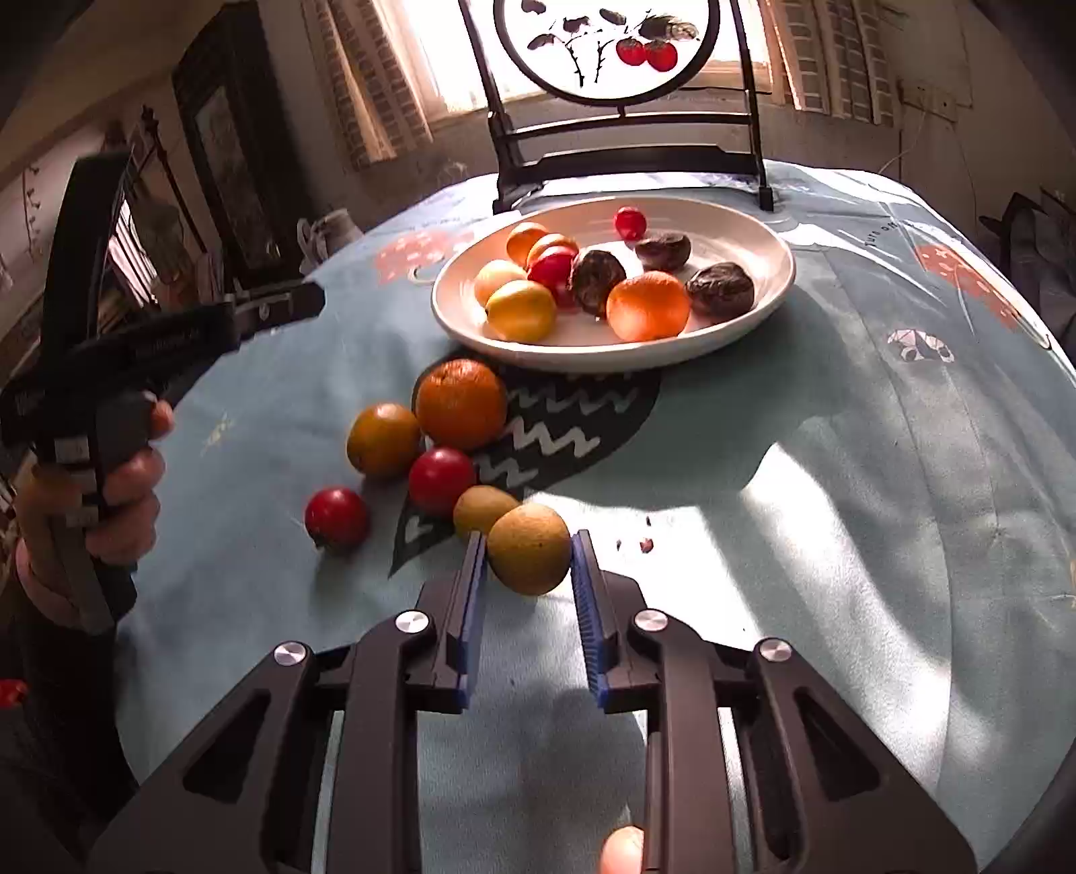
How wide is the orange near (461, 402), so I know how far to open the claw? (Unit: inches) About 1.8 inches
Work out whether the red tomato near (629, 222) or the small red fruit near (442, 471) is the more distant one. The red tomato
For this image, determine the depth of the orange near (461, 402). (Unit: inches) About 7.6 inches
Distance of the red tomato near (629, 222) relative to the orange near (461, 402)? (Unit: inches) About 9.6 inches
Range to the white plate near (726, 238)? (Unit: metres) About 0.288 metres
